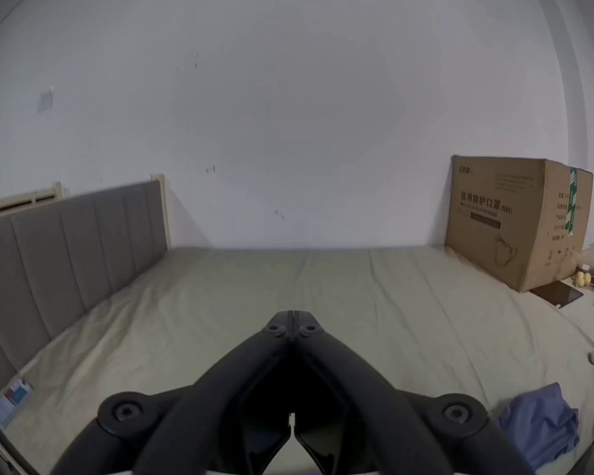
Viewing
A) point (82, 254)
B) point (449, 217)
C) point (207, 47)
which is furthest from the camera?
point (449, 217)

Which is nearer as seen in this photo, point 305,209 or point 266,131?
point 266,131

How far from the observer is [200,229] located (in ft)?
3.82

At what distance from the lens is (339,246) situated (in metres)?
1.21

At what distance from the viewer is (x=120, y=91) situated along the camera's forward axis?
0.92 meters

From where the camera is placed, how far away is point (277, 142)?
3.429 feet

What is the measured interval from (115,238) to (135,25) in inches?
49.10

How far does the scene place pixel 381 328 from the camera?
58.9 cm

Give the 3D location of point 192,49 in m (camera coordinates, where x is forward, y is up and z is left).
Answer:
(0.878, 0.933, 0.529)

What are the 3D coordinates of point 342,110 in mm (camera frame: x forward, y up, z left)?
(1002, 586, -214)

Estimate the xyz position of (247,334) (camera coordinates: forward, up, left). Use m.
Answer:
(0.574, -0.247, 0.123)

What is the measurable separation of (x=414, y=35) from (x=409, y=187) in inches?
33.33

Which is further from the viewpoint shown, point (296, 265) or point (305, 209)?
point (305, 209)

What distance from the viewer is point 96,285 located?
596mm

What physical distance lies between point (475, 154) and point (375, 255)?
33.26 inches

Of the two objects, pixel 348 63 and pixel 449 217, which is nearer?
pixel 348 63

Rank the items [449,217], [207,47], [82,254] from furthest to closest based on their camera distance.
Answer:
[449,217]
[207,47]
[82,254]

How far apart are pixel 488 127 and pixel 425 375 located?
4.516ft

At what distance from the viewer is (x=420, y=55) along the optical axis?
0.90 metres

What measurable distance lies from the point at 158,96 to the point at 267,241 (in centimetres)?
94.9

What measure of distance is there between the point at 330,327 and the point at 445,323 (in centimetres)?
32.7

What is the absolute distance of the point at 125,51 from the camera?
2.761 feet

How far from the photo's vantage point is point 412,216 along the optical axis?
1.17 m
